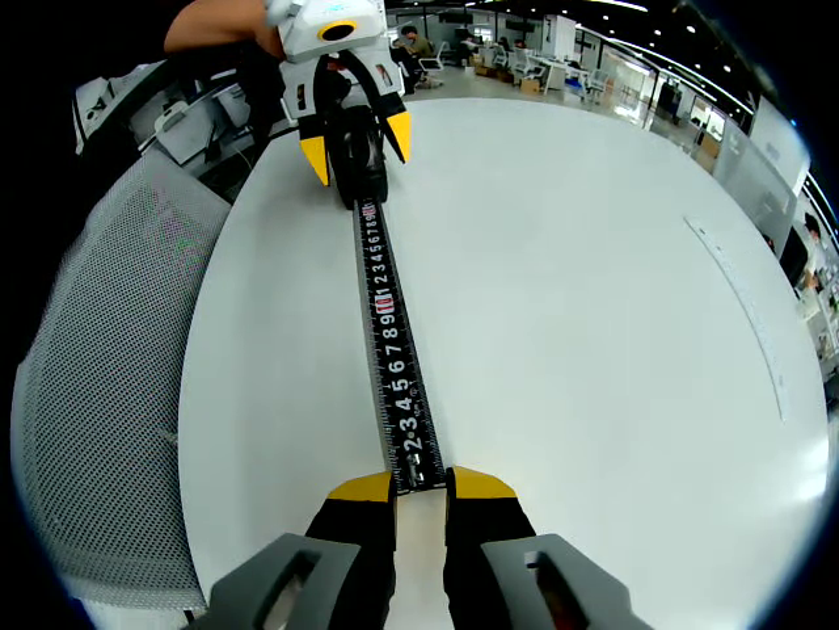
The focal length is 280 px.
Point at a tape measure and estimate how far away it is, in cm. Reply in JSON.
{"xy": [407, 423], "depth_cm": 12.6}
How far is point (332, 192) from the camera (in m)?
0.235
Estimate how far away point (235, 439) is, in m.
0.136
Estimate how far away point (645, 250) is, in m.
0.180
